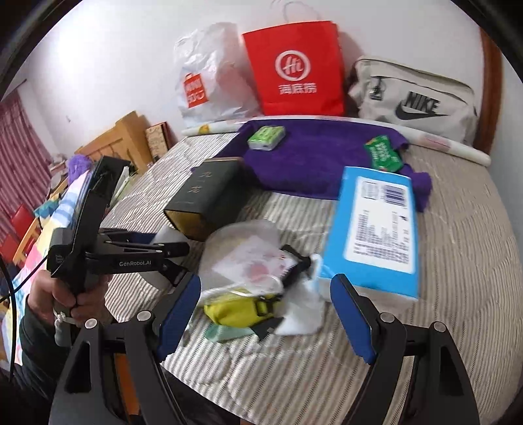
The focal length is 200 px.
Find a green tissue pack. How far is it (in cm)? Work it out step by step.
Location: (266, 137)
Endpoints: (248, 138), (283, 138)
Span in the image = 283 - 248 = 35 px
Physical span ~ 7.4 cm
Distance from the camera = focal length * physical span / span in the image = 200 * 7.4 / 35 = 42.3 cm
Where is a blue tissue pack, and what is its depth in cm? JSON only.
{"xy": [375, 229], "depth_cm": 16.6}
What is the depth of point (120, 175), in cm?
14.6
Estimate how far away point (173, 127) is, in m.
0.81
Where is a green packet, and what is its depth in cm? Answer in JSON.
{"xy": [384, 153], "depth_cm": 29.1}
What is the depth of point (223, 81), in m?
0.43
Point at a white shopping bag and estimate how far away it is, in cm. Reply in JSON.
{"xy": [209, 78], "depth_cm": 41.6}
